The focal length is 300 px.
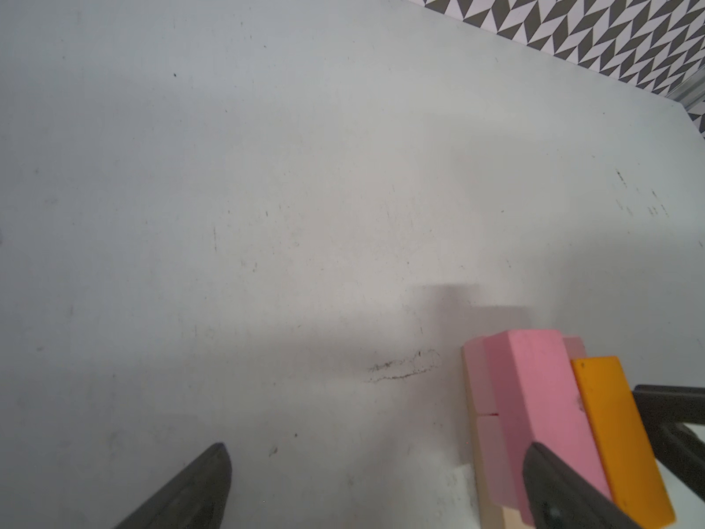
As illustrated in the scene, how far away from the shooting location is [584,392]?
0.363 ft

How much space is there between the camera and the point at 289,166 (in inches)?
6.22

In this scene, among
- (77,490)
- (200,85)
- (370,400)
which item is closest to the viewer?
(77,490)

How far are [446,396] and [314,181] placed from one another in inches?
4.68

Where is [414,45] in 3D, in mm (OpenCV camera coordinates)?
(53, -170, 257)

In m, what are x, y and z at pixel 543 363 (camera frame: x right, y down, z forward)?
(0.076, 0.036, 0.111)

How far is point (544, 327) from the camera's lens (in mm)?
170

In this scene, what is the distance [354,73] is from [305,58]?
0.111 feet

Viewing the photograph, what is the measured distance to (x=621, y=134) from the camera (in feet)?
1.099

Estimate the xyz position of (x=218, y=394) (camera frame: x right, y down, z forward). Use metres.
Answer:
(-0.047, 0.044, 0.105)

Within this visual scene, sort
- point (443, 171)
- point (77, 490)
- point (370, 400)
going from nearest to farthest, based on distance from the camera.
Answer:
point (77, 490)
point (370, 400)
point (443, 171)

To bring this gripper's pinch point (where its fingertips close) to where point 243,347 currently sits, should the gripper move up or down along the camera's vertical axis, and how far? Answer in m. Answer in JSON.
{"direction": "up", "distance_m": 0.027}

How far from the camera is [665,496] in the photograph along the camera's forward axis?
9.9cm

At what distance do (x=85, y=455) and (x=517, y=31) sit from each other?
48.3 cm

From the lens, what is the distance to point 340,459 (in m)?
0.108

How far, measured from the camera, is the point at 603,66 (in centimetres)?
41.7

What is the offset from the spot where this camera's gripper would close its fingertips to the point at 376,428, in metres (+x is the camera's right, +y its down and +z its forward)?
(0.005, 0.005, 0.027)

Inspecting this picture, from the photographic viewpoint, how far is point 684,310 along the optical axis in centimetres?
23.4

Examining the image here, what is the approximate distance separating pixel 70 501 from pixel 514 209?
25.1 cm

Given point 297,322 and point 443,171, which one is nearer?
point 297,322

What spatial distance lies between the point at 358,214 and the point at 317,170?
0.101 ft

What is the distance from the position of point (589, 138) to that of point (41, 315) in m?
0.422

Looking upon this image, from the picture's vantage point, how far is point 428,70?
0.247m

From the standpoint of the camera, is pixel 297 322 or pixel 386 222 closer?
pixel 297 322

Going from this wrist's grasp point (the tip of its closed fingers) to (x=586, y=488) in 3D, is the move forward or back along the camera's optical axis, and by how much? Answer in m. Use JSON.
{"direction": "back", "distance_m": 0.029}

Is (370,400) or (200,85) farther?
(200,85)

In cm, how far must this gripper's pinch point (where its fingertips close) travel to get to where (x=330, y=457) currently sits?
2.5
